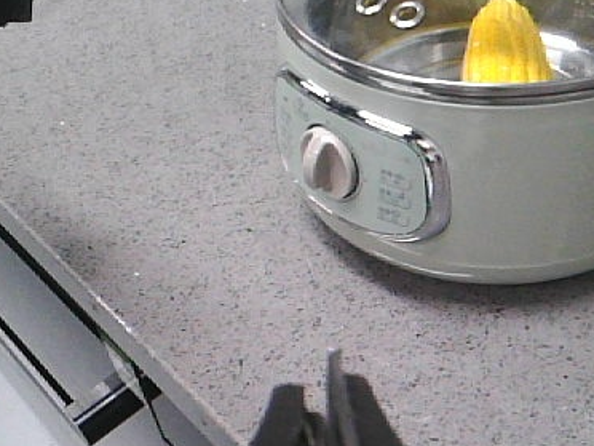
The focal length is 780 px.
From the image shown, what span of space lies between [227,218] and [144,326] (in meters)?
0.096

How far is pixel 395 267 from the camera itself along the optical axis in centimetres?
45.5

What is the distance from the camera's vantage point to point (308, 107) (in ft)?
1.285

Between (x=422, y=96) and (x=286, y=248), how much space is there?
0.528 ft

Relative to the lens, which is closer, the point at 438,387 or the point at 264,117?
the point at 438,387

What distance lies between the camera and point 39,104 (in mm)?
623

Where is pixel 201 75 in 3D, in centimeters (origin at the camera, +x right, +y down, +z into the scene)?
(-7.6, -11.8, 63.2)

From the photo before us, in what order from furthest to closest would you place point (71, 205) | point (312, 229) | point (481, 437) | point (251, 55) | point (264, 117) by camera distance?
point (251, 55) → point (264, 117) → point (71, 205) → point (312, 229) → point (481, 437)

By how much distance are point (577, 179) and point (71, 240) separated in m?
0.308

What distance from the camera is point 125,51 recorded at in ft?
2.193

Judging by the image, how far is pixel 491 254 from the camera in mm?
390

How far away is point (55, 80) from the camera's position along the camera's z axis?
0.647 m

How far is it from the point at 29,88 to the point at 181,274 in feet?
0.865

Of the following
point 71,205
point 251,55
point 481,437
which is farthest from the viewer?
point 251,55

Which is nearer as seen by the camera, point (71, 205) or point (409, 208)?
point (409, 208)

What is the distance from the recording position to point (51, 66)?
66.2 centimetres

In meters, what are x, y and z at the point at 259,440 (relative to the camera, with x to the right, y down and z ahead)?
(-0.004, 0.026, 0.094)

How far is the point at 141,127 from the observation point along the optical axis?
1.928 feet

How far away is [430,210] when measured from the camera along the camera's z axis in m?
0.374

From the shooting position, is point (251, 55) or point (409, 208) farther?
point (251, 55)

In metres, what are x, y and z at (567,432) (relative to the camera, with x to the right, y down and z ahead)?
(0.127, 0.098, 0.368)

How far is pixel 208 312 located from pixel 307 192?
8.9cm

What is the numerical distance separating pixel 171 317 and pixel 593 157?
0.239 m
